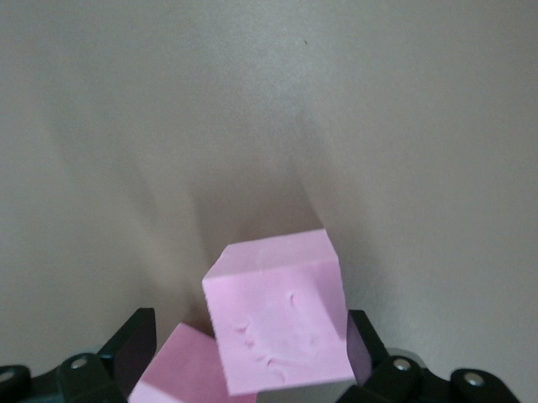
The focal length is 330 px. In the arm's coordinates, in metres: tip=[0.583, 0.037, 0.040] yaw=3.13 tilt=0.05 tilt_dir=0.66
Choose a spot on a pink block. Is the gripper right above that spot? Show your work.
Pink block: at (277, 310)
Where the gripper would land: (251, 328)
Error right in the image: about 0.014 m
Error up in the image: about 0.014 m
Image right, in the arm's axes = (cos(yaw), sin(yaw)) = (cos(3.13), sin(3.13)) = (-1.000, 0.012)
Image up, in the arm's axes = (-sin(yaw), cos(yaw)) = (-0.012, -1.000)
Move = error right * image right + error up * image up = 0.014 * (-1.000, 0.012) + 0.014 * (-0.012, -1.000) = (-0.014, -0.014) m
Target = tip + move = (0.583, 0.037) + (-0.014, -0.014) = (0.569, 0.023) m
Distance to move = sqrt((-0.014)^2 + (-0.014)^2) = 0.01980 m
Lined up (within 0.02 m)? 0.01980 < 0.02, so yes
